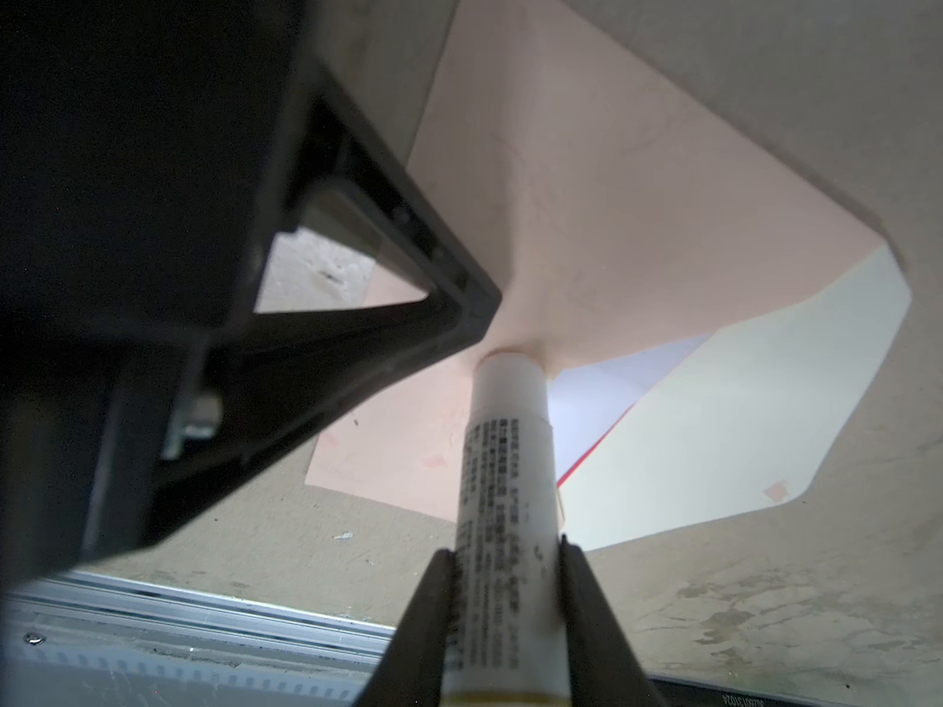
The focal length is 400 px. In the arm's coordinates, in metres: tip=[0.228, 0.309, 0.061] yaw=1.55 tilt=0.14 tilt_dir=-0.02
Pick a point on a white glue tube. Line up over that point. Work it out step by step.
White glue tube: pixel (507, 641)
Where the gripper would land: (502, 416)
Offset right in the image ≈ 0.002 m
Offset up in the image ≈ 0.021 m, after correcting for the viewing angle (in raw pixels, the point is below the landing spot)
Image right, in the arm's axes = (cos(yaw), sin(yaw)) = (cos(1.55), sin(1.55)) = (0.021, 1.000)
Image up, in the arm's axes = (-sin(yaw), cos(yaw)) = (-1.000, 0.021)
Move = offset right · image right + offset up · image up = 0.002 · (0.021, 1.000) + 0.021 · (-1.000, 0.021) = (-0.021, 0.002) m
New position = tip + move = (0.228, 0.309) + (-0.021, 0.002) = (0.207, 0.311) m
Distance to move = √((-0.021)² + 0.002²) = 0.021 m
Lined up before the move (within 0.02 m)? 0.021 ≥ 0.02, so no
